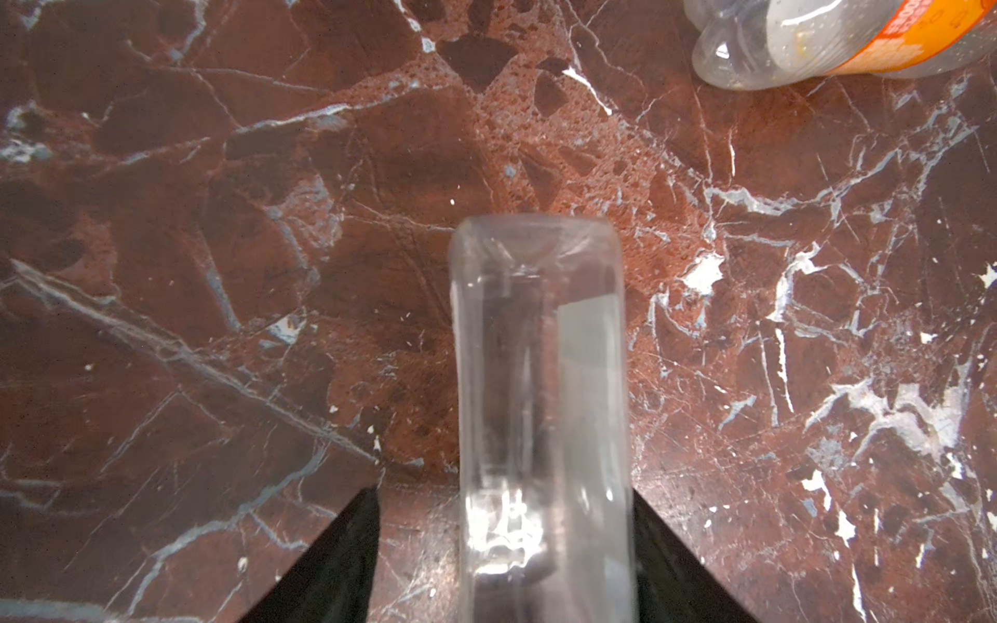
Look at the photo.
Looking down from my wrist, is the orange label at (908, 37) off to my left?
No

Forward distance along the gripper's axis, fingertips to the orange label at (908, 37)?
8.3 cm

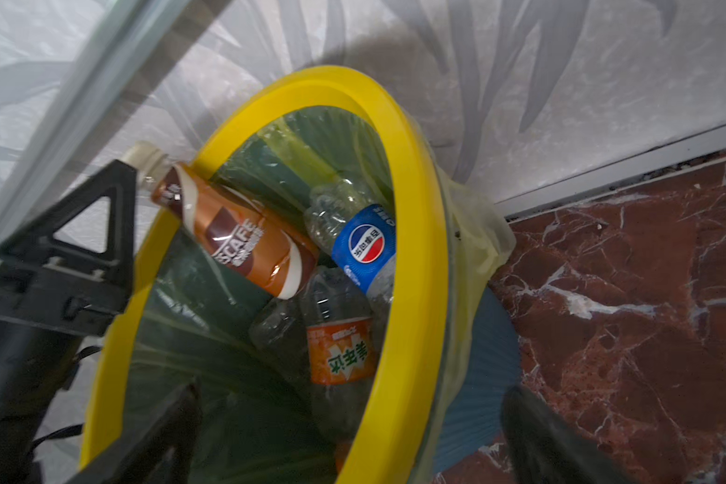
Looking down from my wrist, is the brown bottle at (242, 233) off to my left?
Yes

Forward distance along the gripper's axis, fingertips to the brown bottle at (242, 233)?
13.1 cm

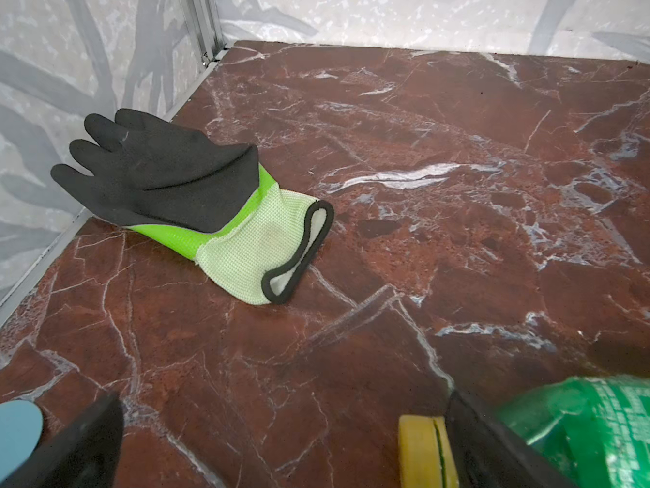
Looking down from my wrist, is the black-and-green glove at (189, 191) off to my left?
Yes

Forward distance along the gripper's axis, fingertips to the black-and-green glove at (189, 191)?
16.1 cm

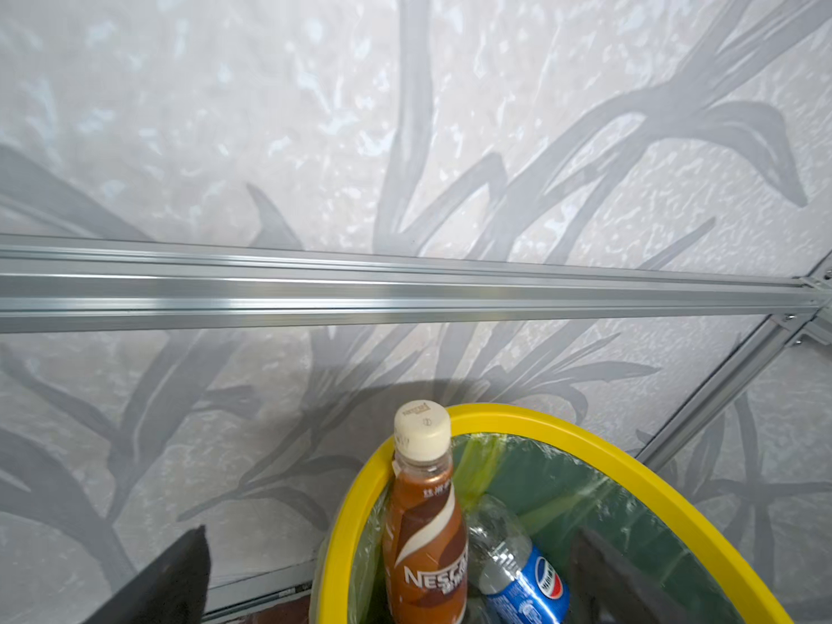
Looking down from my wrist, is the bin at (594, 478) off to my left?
No

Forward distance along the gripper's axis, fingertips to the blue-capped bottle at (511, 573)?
11.9 cm

